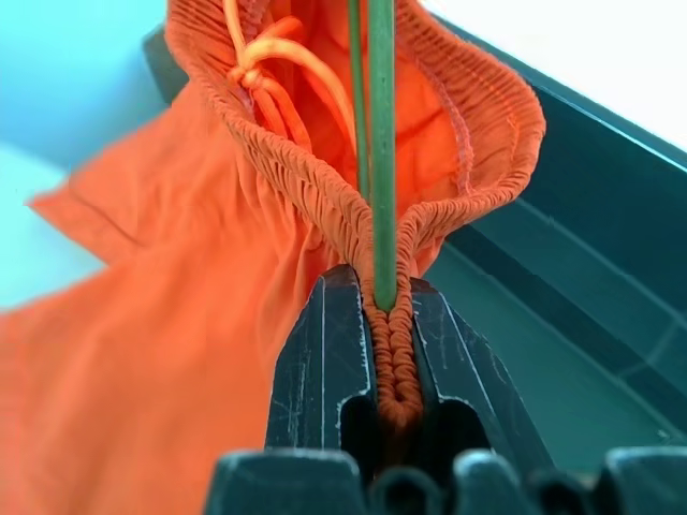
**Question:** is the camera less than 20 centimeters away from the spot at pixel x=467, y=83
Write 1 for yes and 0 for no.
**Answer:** 1

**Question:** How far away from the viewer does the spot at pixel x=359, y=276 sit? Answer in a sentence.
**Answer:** The spot at pixel x=359, y=276 sits 7.8 centimeters from the camera.

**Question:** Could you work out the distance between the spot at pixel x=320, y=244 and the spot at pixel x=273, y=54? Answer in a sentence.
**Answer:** The distance of the spot at pixel x=320, y=244 from the spot at pixel x=273, y=54 is about 6.7 centimeters.

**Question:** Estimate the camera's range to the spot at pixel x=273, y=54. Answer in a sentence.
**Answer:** The spot at pixel x=273, y=54 appears at a camera distance of 14.1 centimeters.

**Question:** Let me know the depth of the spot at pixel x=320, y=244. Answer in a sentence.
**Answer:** The distance from the camera to the spot at pixel x=320, y=244 is 13.3 centimeters.

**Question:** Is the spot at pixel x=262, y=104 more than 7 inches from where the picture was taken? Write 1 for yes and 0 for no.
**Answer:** 0

